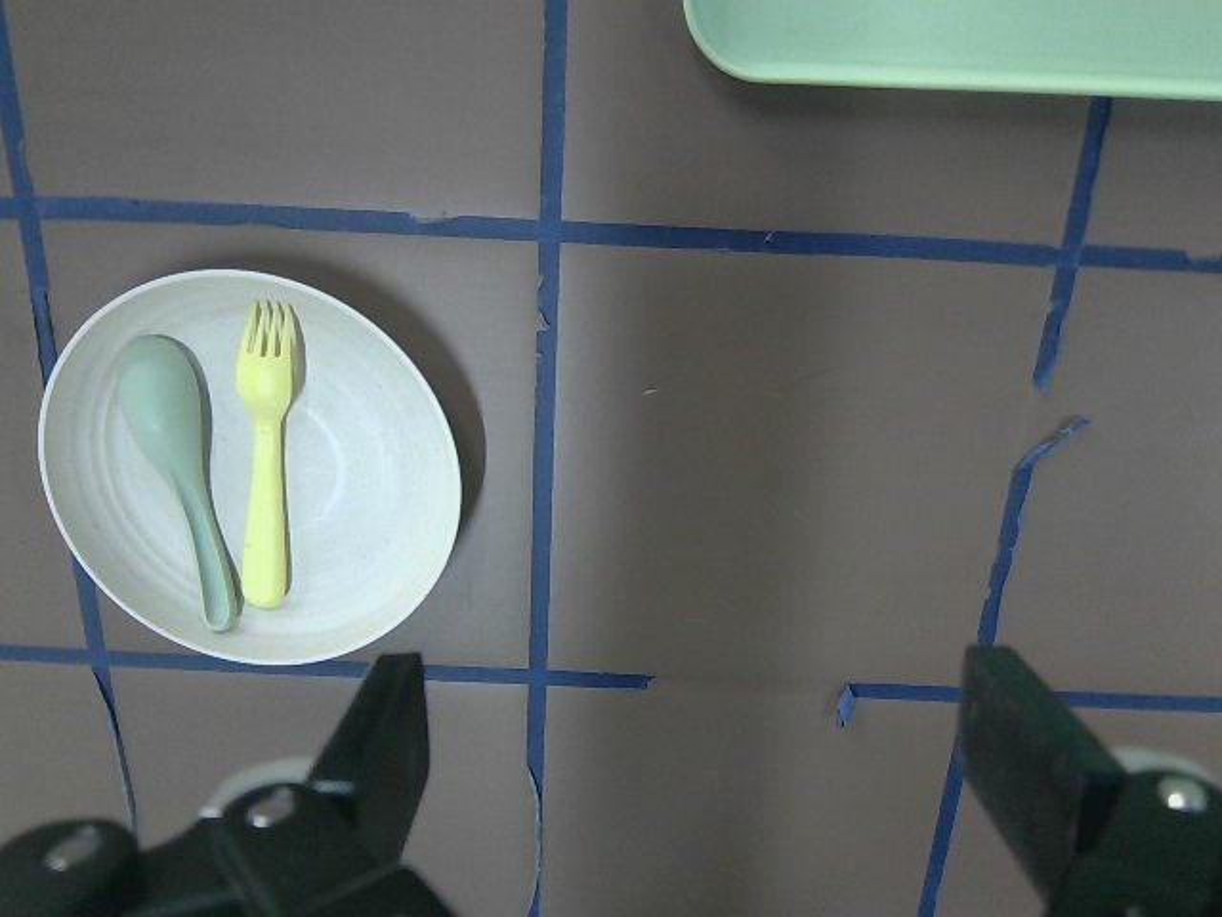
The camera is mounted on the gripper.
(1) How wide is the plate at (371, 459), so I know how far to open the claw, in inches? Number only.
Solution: 7.8
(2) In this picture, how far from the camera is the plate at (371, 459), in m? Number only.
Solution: 0.445
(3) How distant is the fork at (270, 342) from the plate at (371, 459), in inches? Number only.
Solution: 2.9
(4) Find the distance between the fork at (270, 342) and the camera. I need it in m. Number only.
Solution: 0.415
